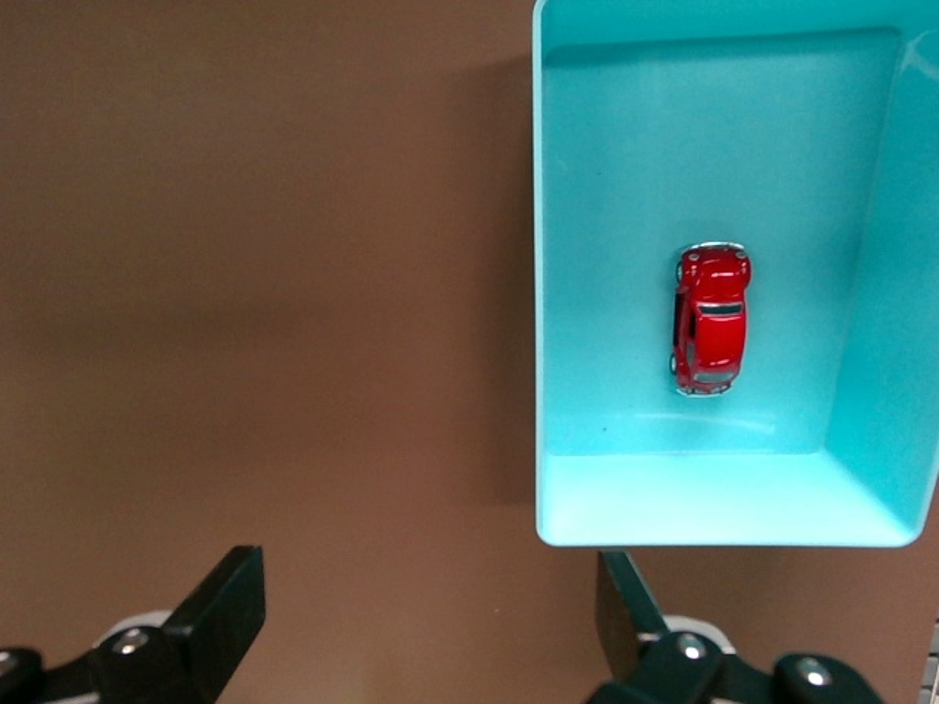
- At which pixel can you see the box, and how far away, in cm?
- (587,506), 40 cm
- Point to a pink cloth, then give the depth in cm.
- I don't see any pink cloth in this image.
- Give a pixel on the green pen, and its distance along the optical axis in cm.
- I don't see a green pen.
